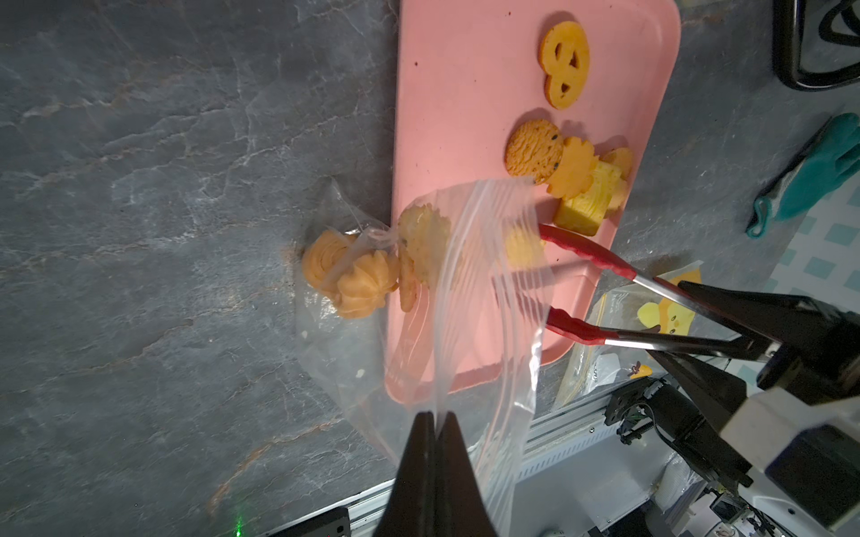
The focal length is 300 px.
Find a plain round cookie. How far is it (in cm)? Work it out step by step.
Pixel: (533, 153)
Edges: (508, 142), (561, 156)
Size in the image = sqrt((561 - 508)^2 + (156 - 142)^2) = 55 px
Physical size ≈ 4.0 cm
Depth = focal length * physical size / size in the image = 300 * 4.0 / 55 = 21.8 cm
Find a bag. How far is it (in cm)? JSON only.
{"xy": [371, 356], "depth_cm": 24.3}
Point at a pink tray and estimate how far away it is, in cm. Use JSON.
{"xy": [470, 75], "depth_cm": 18.3}
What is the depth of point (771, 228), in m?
0.471
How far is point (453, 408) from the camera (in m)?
0.099
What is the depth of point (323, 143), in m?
0.168
